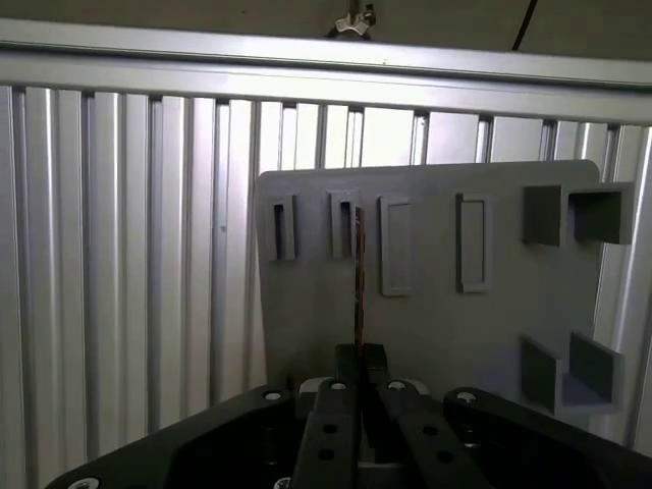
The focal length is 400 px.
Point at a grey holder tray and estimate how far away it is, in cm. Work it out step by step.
Position in the image: (483, 252)
Endpoints: (261, 288), (595, 288)
Size in pixels = 595 - 261 = 334 px
Real size ≈ 20.7 cm
Depth = focal length * real size / size in pixels = 400 * 20.7 / 334 = 24.8 cm
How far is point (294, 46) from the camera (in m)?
0.23
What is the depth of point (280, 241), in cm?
23.1
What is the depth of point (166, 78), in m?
0.23
